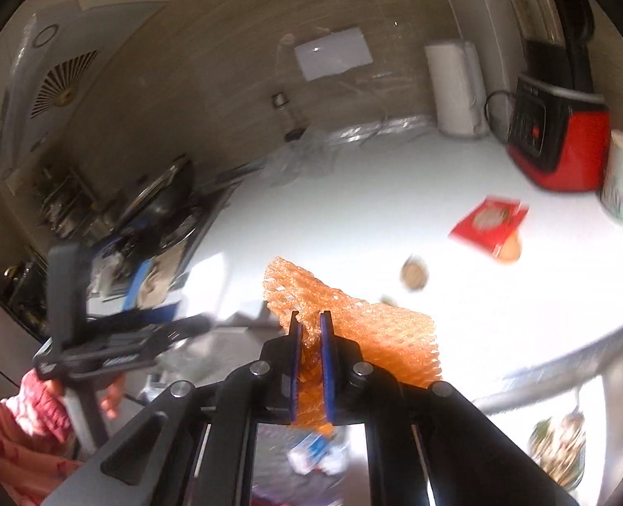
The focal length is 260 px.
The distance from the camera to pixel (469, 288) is 10.8 in.
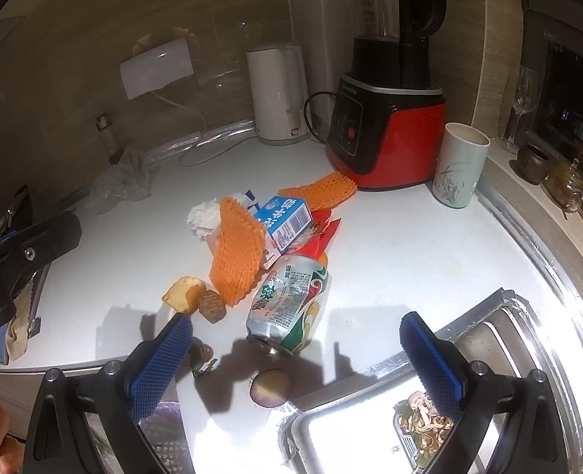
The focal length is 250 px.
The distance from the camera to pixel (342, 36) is 15.9 in.
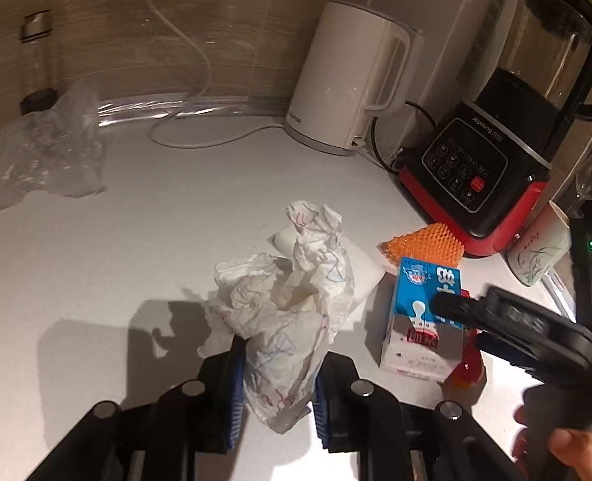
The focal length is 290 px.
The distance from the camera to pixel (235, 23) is 14.6 in.
